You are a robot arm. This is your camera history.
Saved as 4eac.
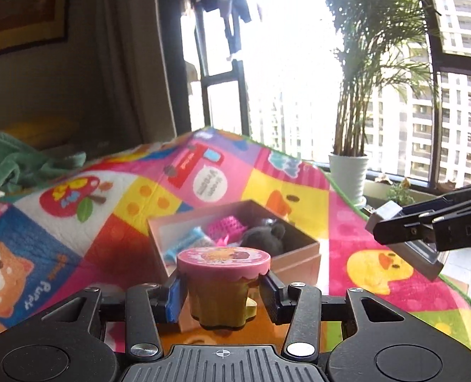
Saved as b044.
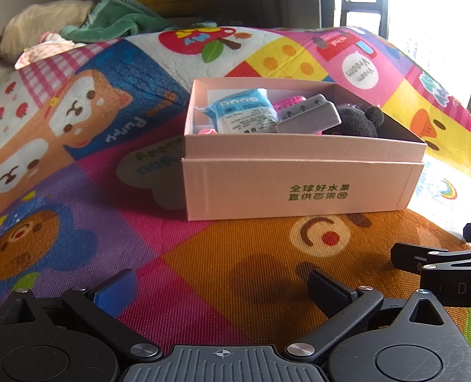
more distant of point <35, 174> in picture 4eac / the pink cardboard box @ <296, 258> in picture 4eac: point <35, 174> in picture 4eac
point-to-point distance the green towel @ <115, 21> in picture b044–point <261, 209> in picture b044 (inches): 34.2
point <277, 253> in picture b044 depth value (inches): 6.8
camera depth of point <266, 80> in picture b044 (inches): 12.8
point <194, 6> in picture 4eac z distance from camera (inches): 93.4
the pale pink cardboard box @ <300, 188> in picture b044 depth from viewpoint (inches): 7.4
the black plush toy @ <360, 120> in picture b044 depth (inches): 8.1
